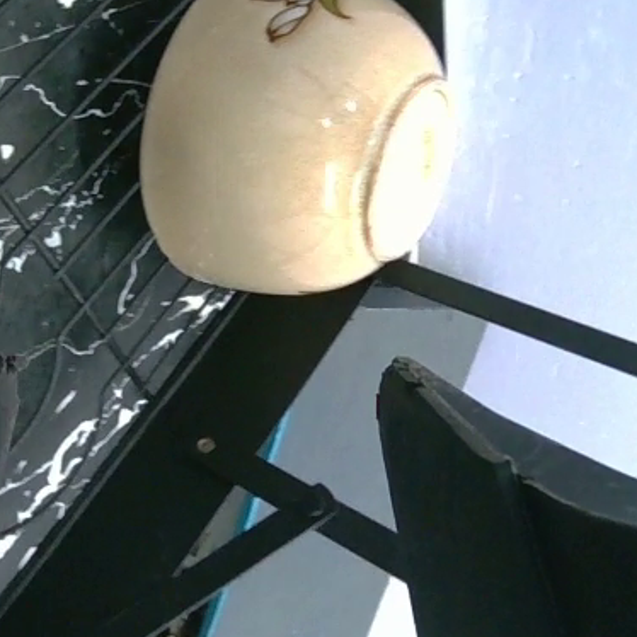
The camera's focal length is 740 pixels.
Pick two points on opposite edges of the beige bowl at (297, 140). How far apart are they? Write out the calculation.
Physical size ≈ 10.1 cm
Edge pixels: (150, 94), (447, 169)
Size in the image = sqrt((447 - 150)^2 + (169 - 94)^2) = 306 px
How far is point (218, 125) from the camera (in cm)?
21.9
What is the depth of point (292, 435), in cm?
34.9
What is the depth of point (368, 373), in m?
0.40
